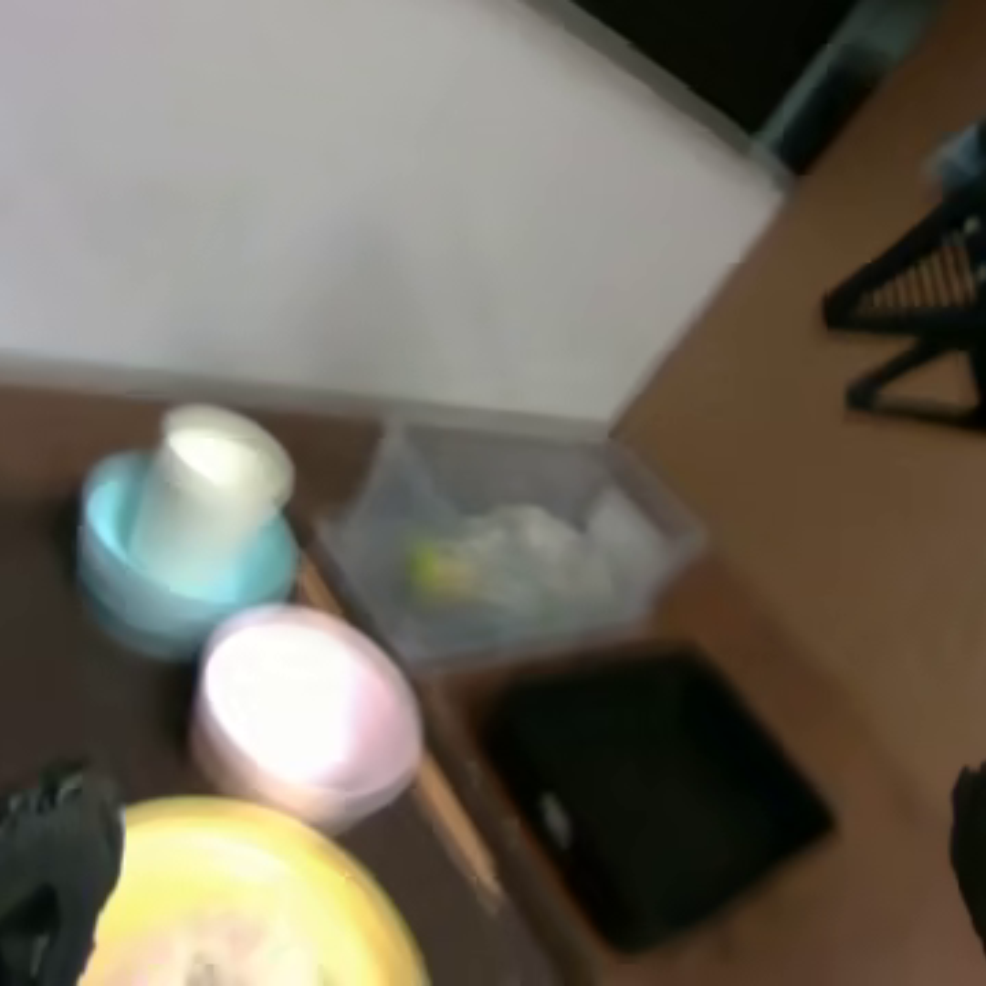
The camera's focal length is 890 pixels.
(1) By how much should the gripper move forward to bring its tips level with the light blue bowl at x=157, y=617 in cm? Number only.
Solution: 32.6
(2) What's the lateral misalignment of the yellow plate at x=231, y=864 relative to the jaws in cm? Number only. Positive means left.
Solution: +13.5
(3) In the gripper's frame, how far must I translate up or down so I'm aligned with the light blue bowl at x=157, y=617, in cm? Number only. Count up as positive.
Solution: -19.5
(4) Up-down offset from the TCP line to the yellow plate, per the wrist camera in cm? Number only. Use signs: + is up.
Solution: -25.7
